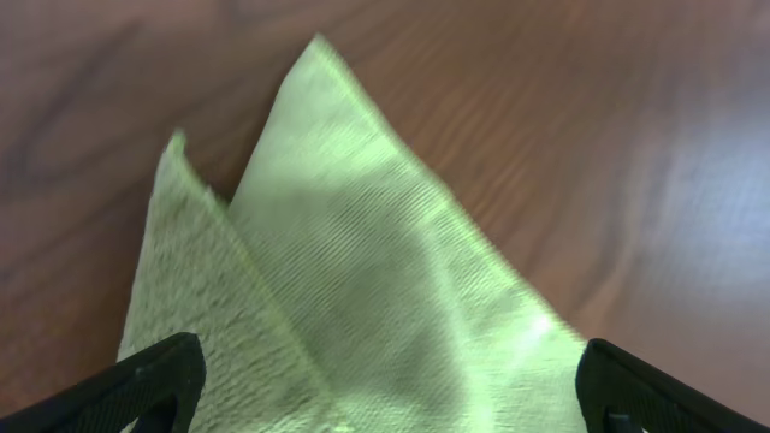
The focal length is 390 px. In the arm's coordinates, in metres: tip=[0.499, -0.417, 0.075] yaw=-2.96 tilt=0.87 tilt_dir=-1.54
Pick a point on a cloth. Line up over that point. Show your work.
Cloth: pixel (373, 325)
Spot straight below the gripper: (356, 364)
Gap right in the image ≈ 0.006 m
Gap up in the image ≈ 0.015 m
Image right, in the arm's axes = (cos(yaw), sin(yaw)) = (cos(-2.96), sin(-2.96)) = (-0.984, -0.181)
Image up, in the arm's axes = (-sin(yaw), cos(yaw)) = (0.181, -0.984)
Move = gap right × image right + gap up × image up = 0.006 × (-0.984, -0.181) + 0.015 × (0.181, -0.984) = (-0.003, -0.016) m
New position = tip + move = (0.499, -0.417) + (-0.003, -0.016) = (0.496, -0.433) m
Length of the move = √((-0.003)² + (-0.016)²) = 0.016 m
Already lined up (within 0.02 m)? 0.016 < 0.02, so yes
